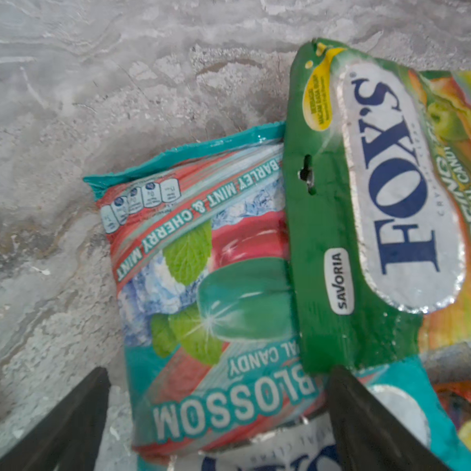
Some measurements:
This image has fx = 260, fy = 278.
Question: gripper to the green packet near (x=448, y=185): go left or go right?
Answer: It's right for the green packet near (x=448, y=185).

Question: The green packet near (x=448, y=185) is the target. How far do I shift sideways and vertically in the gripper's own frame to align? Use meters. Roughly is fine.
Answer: You'd move 0.09 meters right and 0.06 meters up.

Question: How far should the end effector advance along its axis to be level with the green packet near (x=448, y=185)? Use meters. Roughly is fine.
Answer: It's 0.04 meters.

